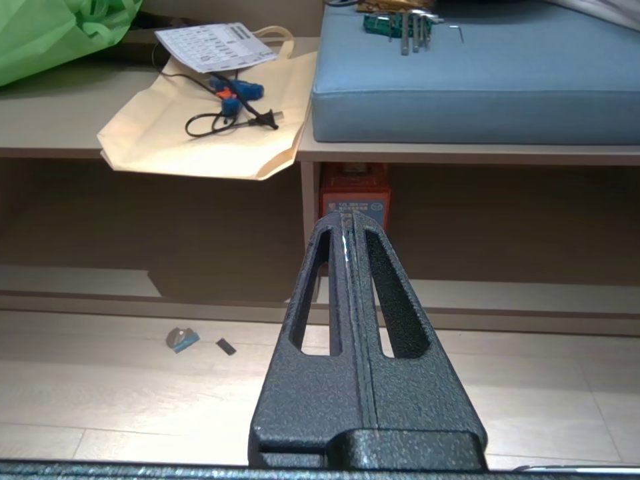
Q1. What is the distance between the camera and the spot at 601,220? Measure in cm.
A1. 102.8 centimeters

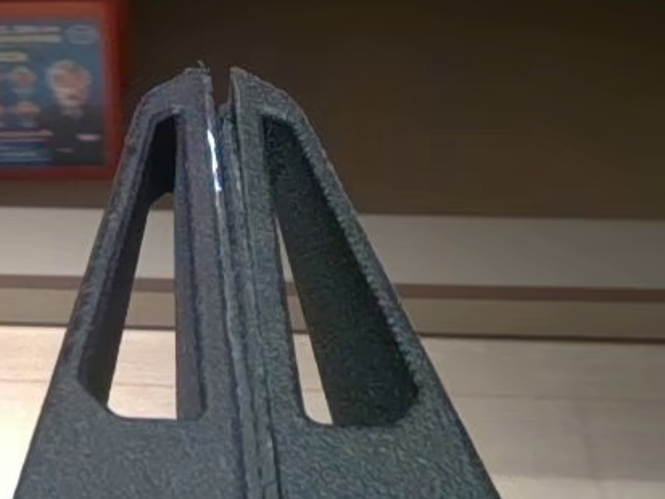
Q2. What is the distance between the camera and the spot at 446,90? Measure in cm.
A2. 101.6 centimeters

